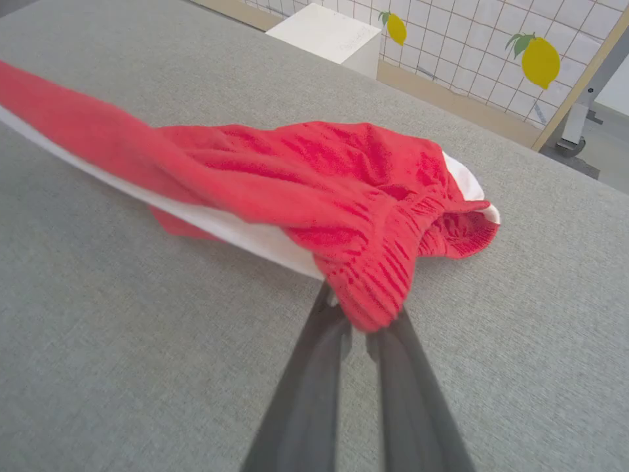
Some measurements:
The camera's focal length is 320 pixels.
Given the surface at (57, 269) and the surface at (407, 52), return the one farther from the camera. surface at (407, 52)
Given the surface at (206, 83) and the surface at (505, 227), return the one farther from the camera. surface at (206, 83)
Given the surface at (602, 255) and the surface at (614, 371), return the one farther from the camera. surface at (602, 255)
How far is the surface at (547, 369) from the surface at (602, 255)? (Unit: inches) 4.4
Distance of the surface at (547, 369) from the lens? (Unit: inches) 7.4
